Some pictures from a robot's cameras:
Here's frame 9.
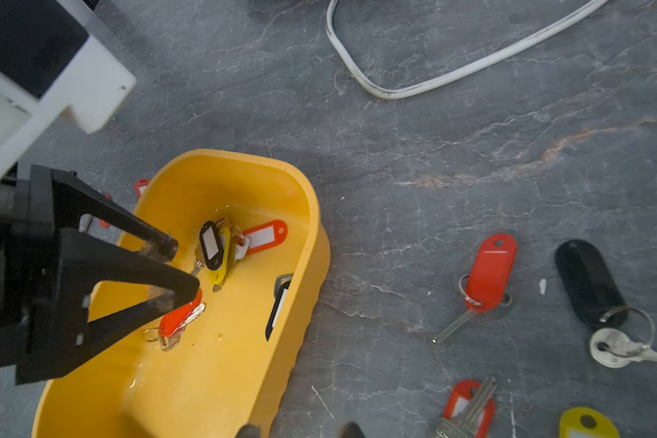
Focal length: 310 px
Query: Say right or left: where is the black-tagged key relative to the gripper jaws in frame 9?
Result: right
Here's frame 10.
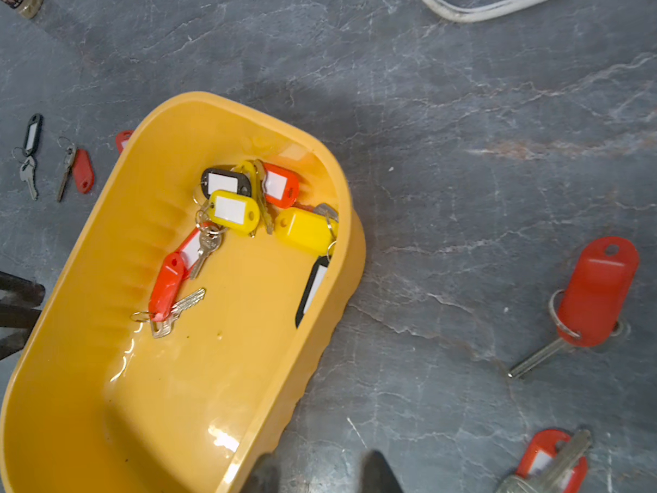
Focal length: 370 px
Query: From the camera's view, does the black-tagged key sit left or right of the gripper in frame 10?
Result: left
